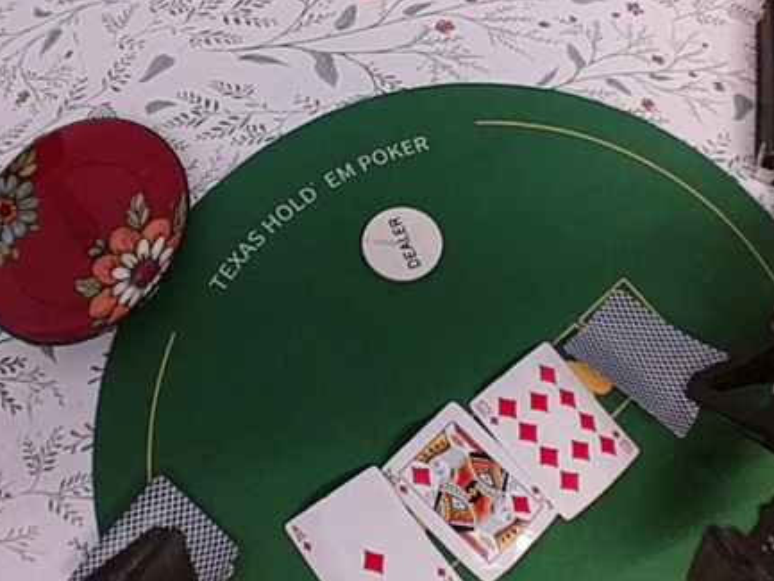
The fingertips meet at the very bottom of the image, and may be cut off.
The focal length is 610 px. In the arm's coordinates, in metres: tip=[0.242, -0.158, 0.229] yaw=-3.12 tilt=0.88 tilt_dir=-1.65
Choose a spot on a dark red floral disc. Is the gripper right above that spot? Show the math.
Dark red floral disc: pixel (81, 222)
Spot straight below the gripper: (395, 538)
Error right in the image ≈ -0.205 m
Error up in the image ≈ 0.173 m
Image right, in the arm's axes = (cos(yaw), sin(yaw)) = (cos(-3.12), sin(-3.12)) = (-1.000, -0.022)
Image up, in the arm's axes = (-sin(yaw), cos(yaw)) = (0.022, -1.000)
Move = error right · image right + error up · image up = -0.205 · (-1.000, -0.022) + 0.173 · (0.022, -1.000) = (0.209, -0.168) m
Target = tip + move = (0.242, -0.158) + (0.209, -0.168) = (0.451, -0.326) m
Distance to move = √(0.209² + (-0.168)²) = 0.268 m
Lined up (within 0.02 m)? 0.268 ≥ 0.02, so no
